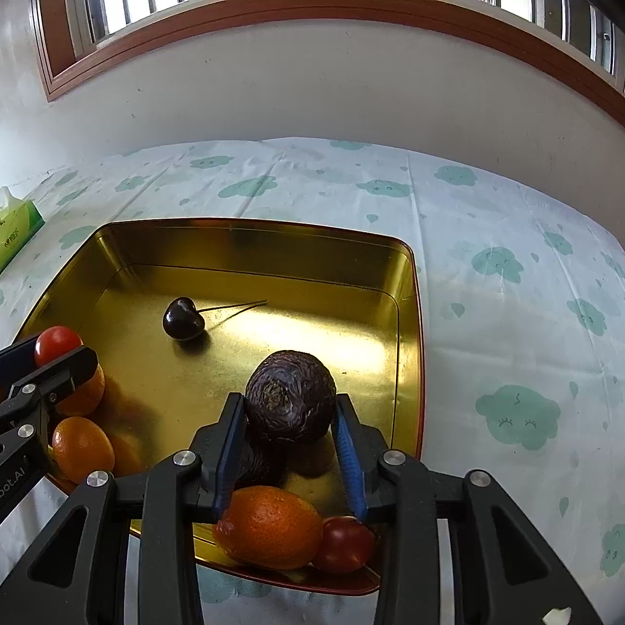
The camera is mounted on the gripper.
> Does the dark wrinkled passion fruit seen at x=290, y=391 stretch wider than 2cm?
Yep.
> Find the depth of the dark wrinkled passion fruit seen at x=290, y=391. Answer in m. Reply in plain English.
The distance from the camera to the dark wrinkled passion fruit seen at x=290, y=391 is 0.11m.
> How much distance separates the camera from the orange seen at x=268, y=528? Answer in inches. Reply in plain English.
The orange seen at x=268, y=528 sits 3in from the camera.
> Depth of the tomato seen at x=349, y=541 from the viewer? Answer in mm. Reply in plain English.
The distance between the lens and the tomato seen at x=349, y=541 is 92mm.
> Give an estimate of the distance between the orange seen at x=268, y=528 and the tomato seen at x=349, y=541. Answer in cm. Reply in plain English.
The vector from the orange seen at x=268, y=528 to the tomato seen at x=349, y=541 has a length of 4cm.
